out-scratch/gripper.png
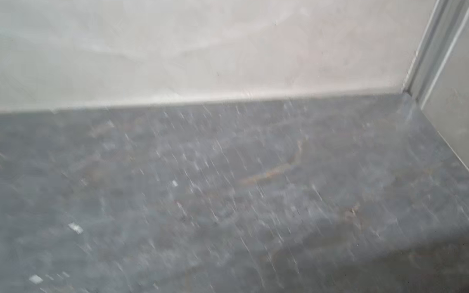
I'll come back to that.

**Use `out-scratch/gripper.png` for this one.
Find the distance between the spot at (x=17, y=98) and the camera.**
The depth at the spot at (x=17, y=98) is 48.6 cm.

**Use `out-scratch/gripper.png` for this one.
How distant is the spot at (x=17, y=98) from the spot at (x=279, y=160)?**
The Euclidean distance from the spot at (x=279, y=160) to the spot at (x=17, y=98) measures 44.4 cm.

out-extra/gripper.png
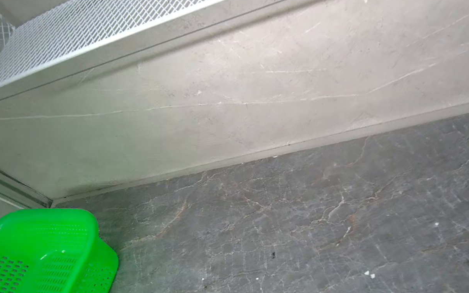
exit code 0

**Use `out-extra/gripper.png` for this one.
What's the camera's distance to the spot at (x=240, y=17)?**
The depth of the spot at (x=240, y=17) is 34.2 cm.

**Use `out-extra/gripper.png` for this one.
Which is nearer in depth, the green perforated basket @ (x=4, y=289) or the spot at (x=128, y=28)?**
Of the green perforated basket @ (x=4, y=289) and the spot at (x=128, y=28), the one in front from the camera's view is the spot at (x=128, y=28).

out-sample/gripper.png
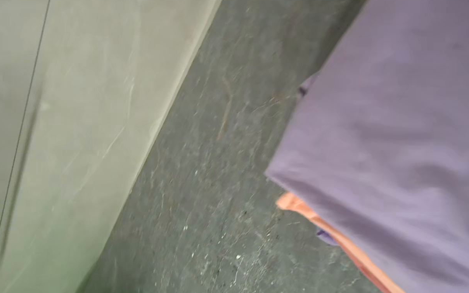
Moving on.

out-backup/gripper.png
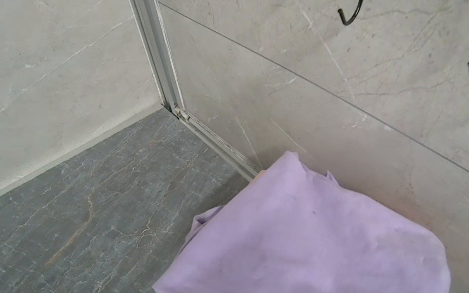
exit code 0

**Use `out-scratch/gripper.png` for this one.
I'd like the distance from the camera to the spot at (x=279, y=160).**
Relative to the camera, the spot at (x=279, y=160) sits at a depth of 34.2 cm.

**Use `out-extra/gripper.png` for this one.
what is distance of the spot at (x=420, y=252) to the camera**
From the look of it, the spot at (x=420, y=252) is 29.0 cm from the camera.

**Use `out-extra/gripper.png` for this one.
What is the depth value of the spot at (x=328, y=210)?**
From the lens, the spot at (x=328, y=210) is about 37.0 cm away.

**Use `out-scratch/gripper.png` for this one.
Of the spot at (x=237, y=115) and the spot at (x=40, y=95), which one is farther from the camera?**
Looking at the spot at (x=40, y=95) and the spot at (x=237, y=115), the one further back is the spot at (x=40, y=95).

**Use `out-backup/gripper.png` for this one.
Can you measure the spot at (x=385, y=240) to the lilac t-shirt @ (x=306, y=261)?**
The segment joining the spot at (x=385, y=240) and the lilac t-shirt @ (x=306, y=261) has a length of 8.0 cm.

